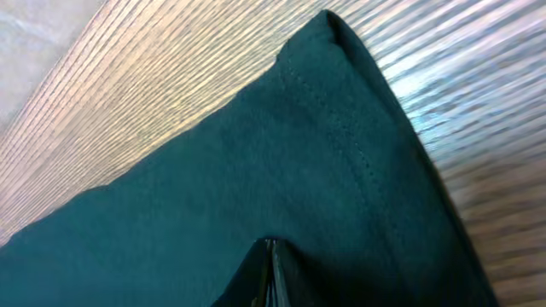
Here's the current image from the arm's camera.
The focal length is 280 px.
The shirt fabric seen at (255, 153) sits 11 cm from the camera.
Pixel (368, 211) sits 9 cm from the camera.
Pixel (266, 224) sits 11 cm from the camera.
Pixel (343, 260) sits 9 cm from the camera.
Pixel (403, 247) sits 9 cm from the camera.
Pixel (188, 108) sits 14 cm from the camera.
